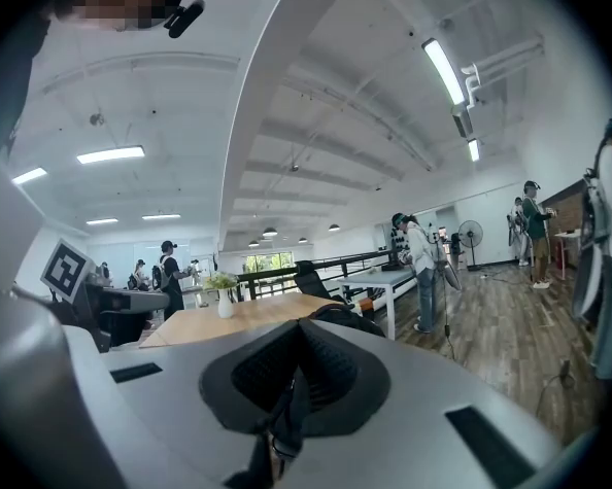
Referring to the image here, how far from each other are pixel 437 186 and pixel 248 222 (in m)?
7.406

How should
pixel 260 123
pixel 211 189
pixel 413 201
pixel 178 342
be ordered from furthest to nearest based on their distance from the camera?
pixel 413 201 → pixel 211 189 → pixel 260 123 → pixel 178 342

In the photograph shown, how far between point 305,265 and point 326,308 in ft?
3.751

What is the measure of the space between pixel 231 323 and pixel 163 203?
6.097 m

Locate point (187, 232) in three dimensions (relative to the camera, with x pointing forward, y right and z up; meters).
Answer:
(5.090, -4.584, 0.483)

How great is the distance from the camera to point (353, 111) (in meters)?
2.147

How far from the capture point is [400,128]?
8.660 feet

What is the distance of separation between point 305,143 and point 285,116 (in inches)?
30.51

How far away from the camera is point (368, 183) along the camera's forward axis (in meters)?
6.219

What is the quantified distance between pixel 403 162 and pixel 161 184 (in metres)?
7.600

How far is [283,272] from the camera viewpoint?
178.7cm

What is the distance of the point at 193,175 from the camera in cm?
352.0

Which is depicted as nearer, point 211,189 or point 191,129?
point 191,129

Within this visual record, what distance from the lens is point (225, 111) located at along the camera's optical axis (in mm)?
2002

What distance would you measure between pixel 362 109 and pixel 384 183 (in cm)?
474.1

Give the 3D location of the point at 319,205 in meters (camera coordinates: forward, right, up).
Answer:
(7.240, 0.664, 1.849)

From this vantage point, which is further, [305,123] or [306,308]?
[305,123]

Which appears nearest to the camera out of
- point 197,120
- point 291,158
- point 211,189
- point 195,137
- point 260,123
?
point 260,123

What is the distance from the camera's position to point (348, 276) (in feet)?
7.355

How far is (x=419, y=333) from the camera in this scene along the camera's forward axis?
1.580 meters

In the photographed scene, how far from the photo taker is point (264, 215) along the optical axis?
6.420 m

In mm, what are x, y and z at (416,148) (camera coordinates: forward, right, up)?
(3344, 2998, 2552)

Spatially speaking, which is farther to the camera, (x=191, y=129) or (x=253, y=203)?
(x=253, y=203)
